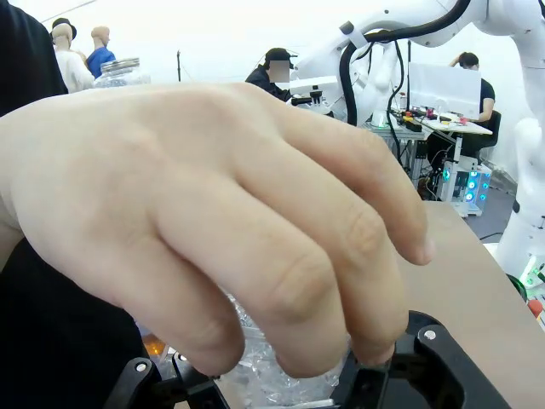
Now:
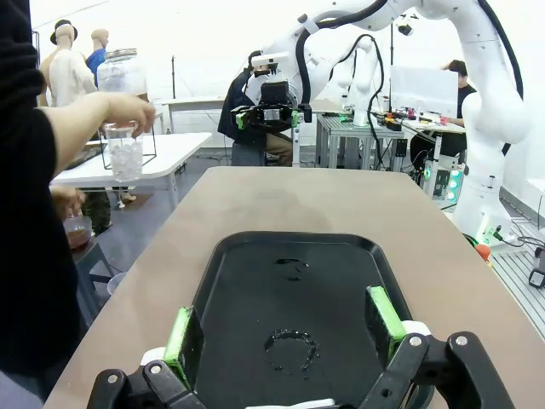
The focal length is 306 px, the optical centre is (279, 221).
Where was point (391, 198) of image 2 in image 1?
[442, 243]
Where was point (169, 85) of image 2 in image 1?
[175, 80]
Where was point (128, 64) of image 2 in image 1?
[129, 77]
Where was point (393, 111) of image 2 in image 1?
[411, 109]
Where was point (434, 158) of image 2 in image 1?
[454, 160]
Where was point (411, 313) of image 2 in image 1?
out of view
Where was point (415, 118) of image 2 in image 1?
[436, 117]
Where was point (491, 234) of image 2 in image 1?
[536, 274]
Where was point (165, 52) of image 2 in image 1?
[169, 46]
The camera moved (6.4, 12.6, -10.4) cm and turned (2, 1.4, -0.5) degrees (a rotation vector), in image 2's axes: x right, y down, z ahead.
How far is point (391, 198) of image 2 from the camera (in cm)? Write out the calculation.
In image 1: (442, 243)
Lens distortion: too large to triangulate
Estimated depth ≈ 69.8 cm
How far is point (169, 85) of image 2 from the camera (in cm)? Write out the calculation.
In image 1: (175, 80)
Lens distortion: too large to triangulate
Estimated depth ≈ 370.1 cm
